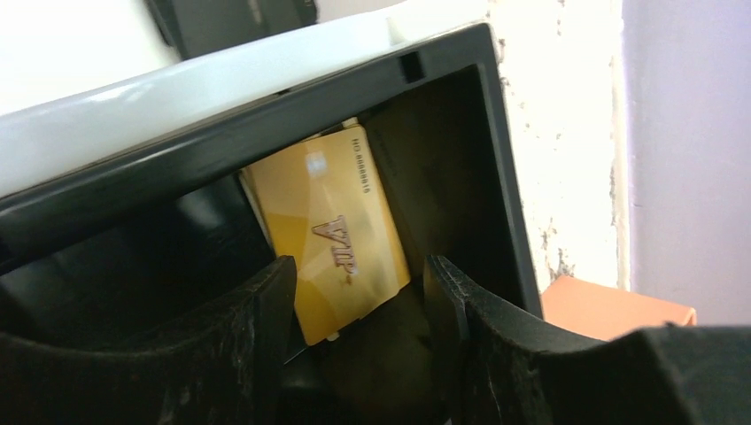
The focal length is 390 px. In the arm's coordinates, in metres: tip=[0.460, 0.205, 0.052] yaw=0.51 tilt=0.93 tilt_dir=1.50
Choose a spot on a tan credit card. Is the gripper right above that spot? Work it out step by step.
Tan credit card: pixel (313, 185)
Spot straight below the gripper: (331, 251)
Gap right in the image ≈ -0.007 m
Gap up in the image ≈ 0.028 m
Image right, in the arm's axes = (cos(yaw), sin(yaw)) = (cos(0.51), sin(0.51)) = (0.873, 0.488)
Image up, in the arm's axes = (-sin(yaw), cos(yaw)) = (-0.488, 0.873)
Move = gap right × image right + gap up × image up = -0.007 × (0.873, 0.488) + 0.028 × (-0.488, 0.873) = (-0.020, 0.021) m
Goal = tip + move = (0.460, 0.205) + (-0.020, 0.021) = (0.440, 0.226) m
Distance to move = √((-0.020)² + 0.021²) = 0.029 m
Lined up (within 0.02 m)? 0.029 ≥ 0.02, so no
